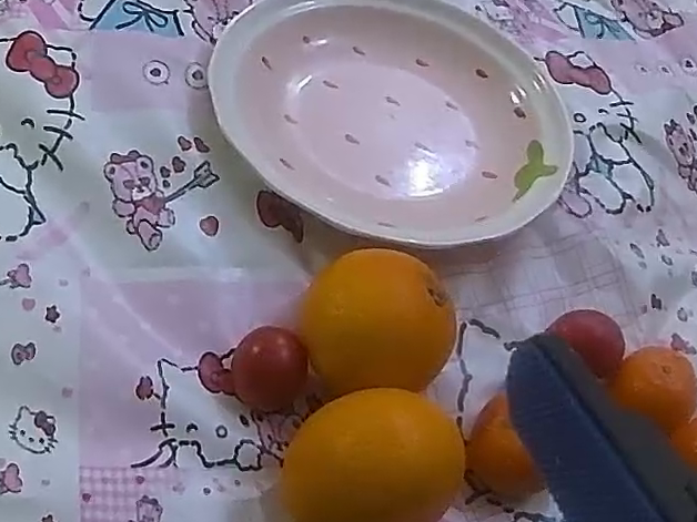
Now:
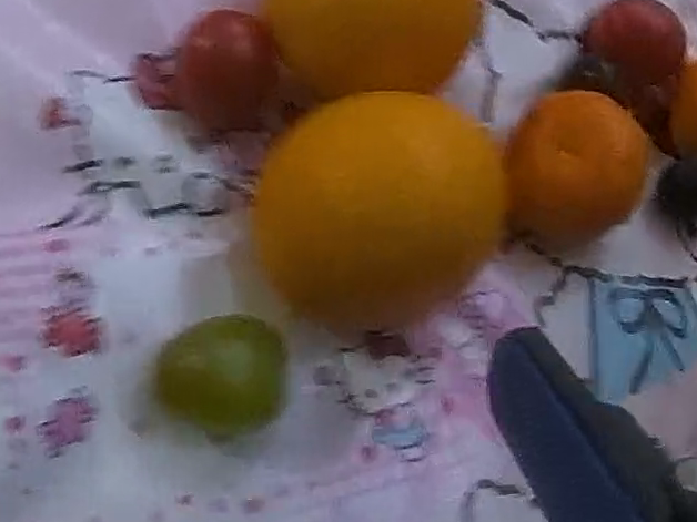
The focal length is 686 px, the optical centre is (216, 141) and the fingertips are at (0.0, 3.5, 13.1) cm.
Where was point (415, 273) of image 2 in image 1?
[399, 508]
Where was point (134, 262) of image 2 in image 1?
[194, 497]
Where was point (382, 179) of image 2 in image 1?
[377, 445]
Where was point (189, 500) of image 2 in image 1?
out of view
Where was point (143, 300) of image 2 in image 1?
out of view
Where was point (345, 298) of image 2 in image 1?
out of view
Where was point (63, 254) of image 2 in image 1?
[142, 486]
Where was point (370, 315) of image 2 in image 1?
out of view
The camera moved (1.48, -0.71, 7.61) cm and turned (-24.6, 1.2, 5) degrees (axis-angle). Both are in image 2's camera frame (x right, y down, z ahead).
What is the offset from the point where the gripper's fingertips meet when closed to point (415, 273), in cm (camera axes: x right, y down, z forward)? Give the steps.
Match in image 1: (399, 508)
Lens distortion: too large to triangulate
Depth by eye ≈ 14.3 cm
Right of the camera ≈ 4.3 cm
Down from the camera ≈ 2.9 cm
Offset = (right, down, depth) − fingertips = (4.3, 2.9, 14.3) − (0.0, 3.5, 13.1) = (4.3, -0.6, 1.2) cm
Between the fingers? maybe
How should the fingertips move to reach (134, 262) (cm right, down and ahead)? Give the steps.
Match in image 1: (194, 497)
Lens distortion: too large to triangulate
Depth by eye ≈ 17.4 cm
Right of the camera = (x − centre x) × depth / focal length = (134 − 216) × 17.4 / 686 = -2.1 cm
Down from the camera = (y − centre y) × depth / focal length = (262 − 141) × 17.4 / 686 = 3.1 cm
Offset = (right, down, depth) − fingertips = (-2.1, 3.1, 17.4) − (0.0, 3.5, 13.1) = (-2.1, -0.4, 4.3) cm
Between the fingers? no
